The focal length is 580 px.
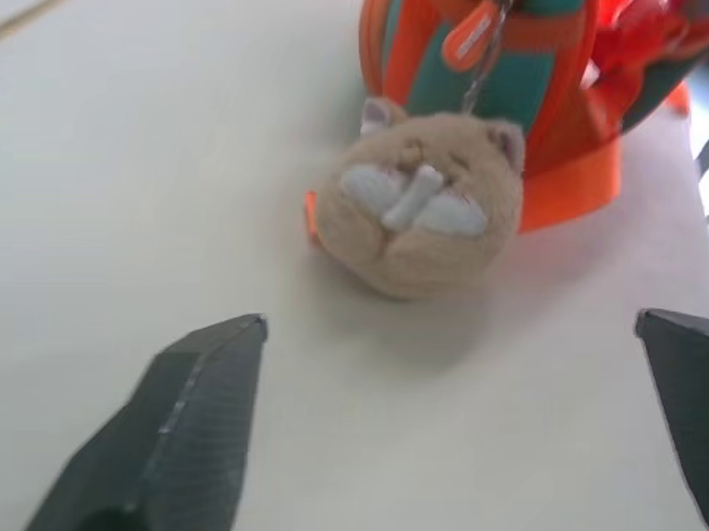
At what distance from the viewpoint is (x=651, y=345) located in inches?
3.72

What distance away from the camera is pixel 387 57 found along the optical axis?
0.25 m

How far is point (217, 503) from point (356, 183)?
142 millimetres

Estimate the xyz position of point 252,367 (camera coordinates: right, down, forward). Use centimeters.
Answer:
(-1.7, 1.7, 9.6)

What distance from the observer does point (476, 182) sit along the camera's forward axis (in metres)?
0.20

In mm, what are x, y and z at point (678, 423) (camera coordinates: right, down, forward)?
(50, 24, 84)

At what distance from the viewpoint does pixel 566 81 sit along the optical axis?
222 millimetres

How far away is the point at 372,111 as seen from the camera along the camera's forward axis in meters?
0.23

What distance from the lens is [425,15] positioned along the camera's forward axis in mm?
222

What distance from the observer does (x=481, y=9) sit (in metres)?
0.20

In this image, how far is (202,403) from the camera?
72 millimetres

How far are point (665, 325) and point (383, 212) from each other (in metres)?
0.12

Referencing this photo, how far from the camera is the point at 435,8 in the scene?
0.710ft

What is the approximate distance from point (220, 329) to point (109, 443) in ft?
0.10

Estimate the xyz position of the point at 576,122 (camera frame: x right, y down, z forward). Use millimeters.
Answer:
(94, -61, 241)
